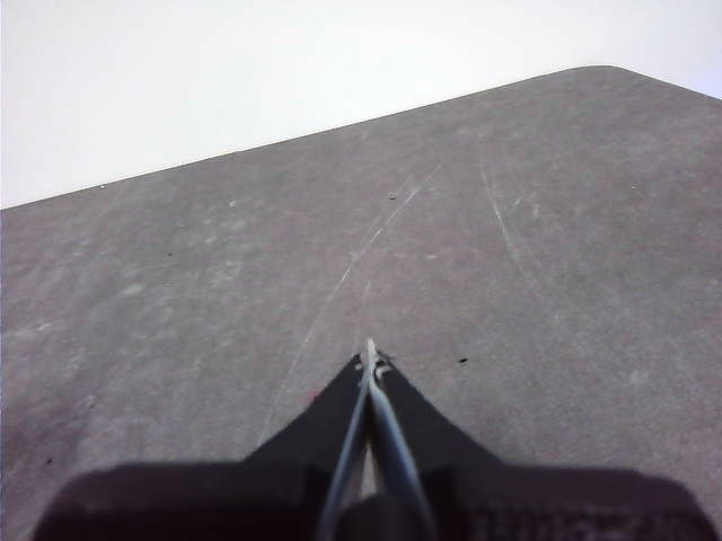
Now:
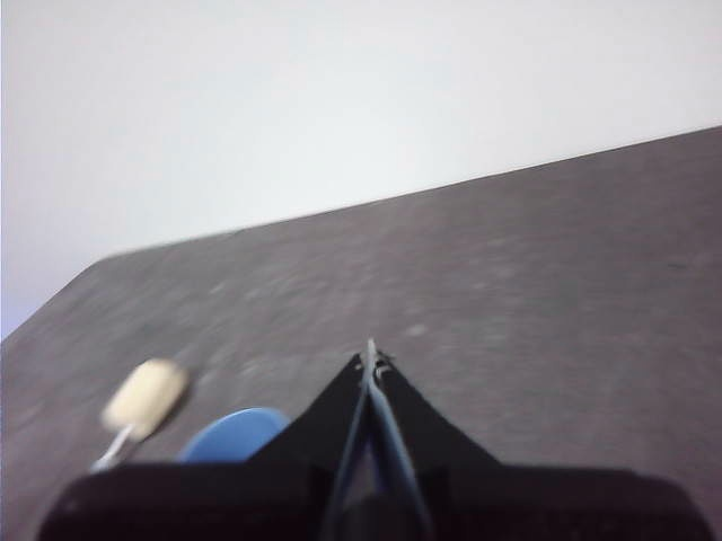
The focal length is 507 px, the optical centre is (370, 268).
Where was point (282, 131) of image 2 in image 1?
out of view
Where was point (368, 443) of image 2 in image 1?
on the gripper
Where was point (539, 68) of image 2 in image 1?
[266, 39]
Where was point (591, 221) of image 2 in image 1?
[323, 177]
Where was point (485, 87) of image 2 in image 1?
[214, 55]
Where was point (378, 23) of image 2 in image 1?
out of view
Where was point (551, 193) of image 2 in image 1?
[289, 161]
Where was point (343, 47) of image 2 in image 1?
out of view
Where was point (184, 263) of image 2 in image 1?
out of view
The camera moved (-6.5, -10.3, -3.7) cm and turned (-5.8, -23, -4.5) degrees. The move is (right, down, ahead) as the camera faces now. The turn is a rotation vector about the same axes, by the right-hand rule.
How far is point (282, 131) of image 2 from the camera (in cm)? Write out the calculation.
In image 1: out of view, so can't triangulate
Depth ≈ 80.3 cm
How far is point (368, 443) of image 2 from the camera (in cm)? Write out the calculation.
In image 1: it moves with the camera, so can't triangulate
Depth ≈ 11.8 cm
